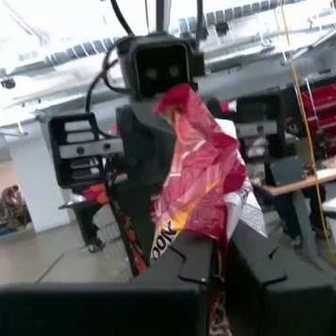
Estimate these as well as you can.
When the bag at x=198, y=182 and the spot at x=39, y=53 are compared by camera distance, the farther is the spot at x=39, y=53.
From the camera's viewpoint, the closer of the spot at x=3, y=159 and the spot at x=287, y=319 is the spot at x=287, y=319.
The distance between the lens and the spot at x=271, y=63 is 480.4 cm.
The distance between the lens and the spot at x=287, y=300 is 4.7 cm.
